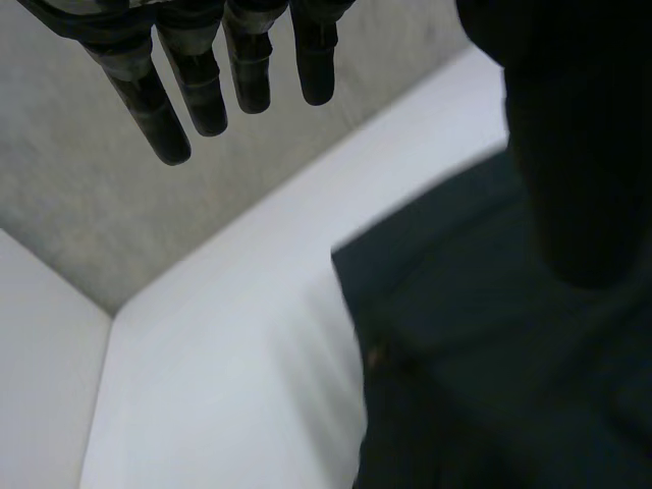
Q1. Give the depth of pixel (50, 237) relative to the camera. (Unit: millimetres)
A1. 651 mm

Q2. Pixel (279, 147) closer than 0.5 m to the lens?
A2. No

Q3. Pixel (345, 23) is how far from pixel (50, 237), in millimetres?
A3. 612 mm

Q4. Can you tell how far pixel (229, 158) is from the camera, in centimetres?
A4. 70.2 cm

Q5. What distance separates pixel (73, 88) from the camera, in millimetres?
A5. 582 mm

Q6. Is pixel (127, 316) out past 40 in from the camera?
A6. No

